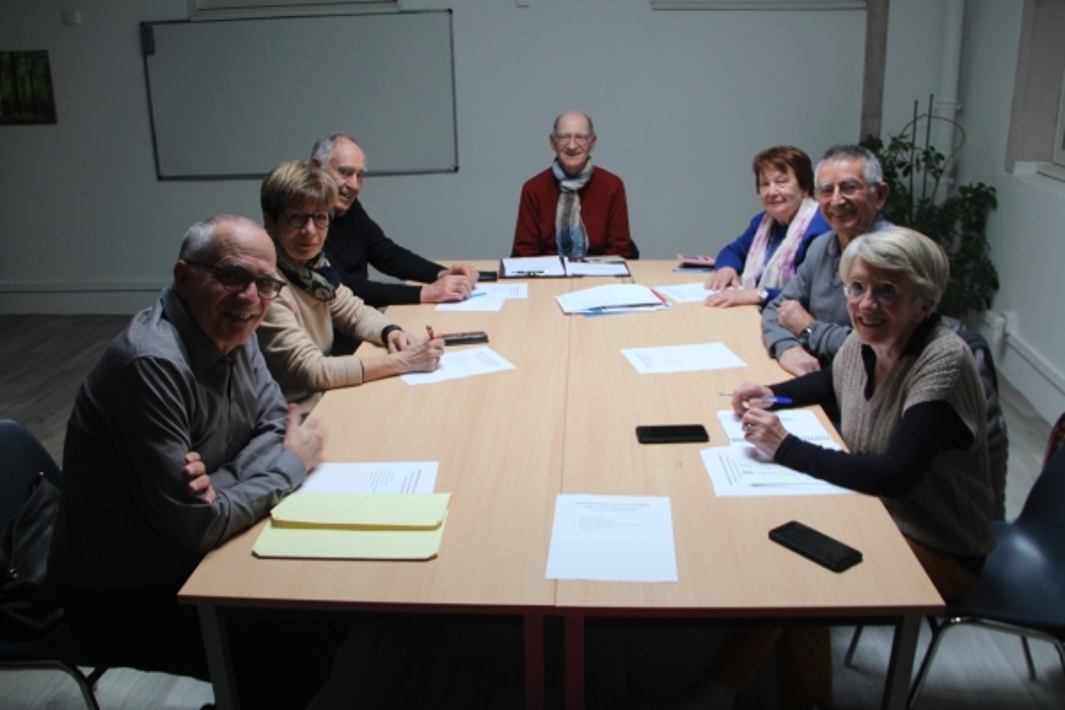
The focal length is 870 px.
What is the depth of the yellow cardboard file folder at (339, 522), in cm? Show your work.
Opposite edges: (265, 526), (443, 527)
Physical size ≈ 33.3 cm
Size in pixels = √((443 − 265)² + (527 − 526)²) = 178 px
Distance from the camera = focal length × physical size ÷ size in pixels = 870 × 33.3 ÷ 178 = 162.8 cm
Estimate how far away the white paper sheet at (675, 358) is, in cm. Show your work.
Opposite edges: (629, 362), (736, 354)
Physical size ≈ 31.1 cm
Size in pixels = √((736 − 629)² + (362 − 354)²) = 107 px
Distance from the camera = focal length × physical size ÷ size in pixels = 870 × 31.1 ÷ 107 = 252.9 cm
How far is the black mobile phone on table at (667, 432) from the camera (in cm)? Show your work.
Opposite edges: (636, 435), (708, 434)
Physical size ≈ 16.4 cm
Size in pixels = √((708 − 636)² + (435 − 434)²) = 72 px
Distance from the camera = focal length × physical size ÷ size in pixels = 870 × 16.4 ÷ 72 = 198.2 cm
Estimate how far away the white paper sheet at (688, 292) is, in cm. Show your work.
Opposite edges: (661, 294), (712, 291)
Physical size ≈ 19.2 cm
Size in pixels = √((712 − 661)² + (294 − 291)²) = 51 px
Distance from the camera = focal length × physical size ÷ size in pixels = 870 × 19.2 ÷ 51 = 327.5 cm
